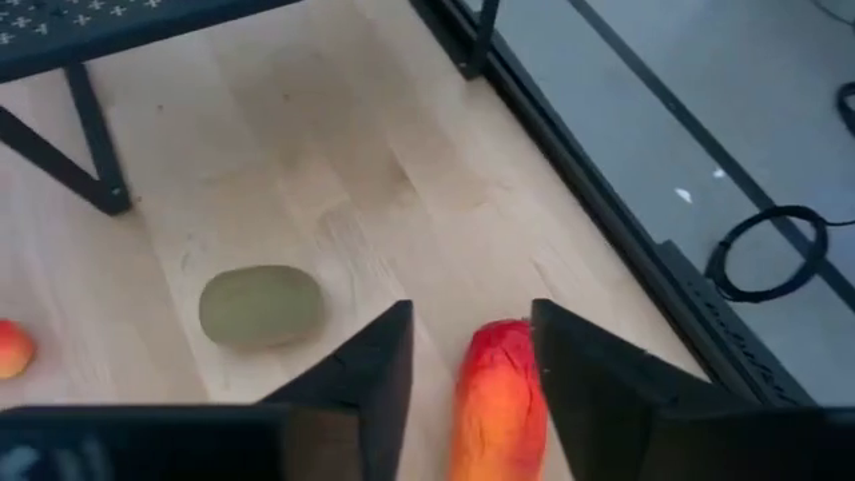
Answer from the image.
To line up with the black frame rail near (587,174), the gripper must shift right.
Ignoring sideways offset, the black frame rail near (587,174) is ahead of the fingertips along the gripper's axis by twenty-four centimetres.
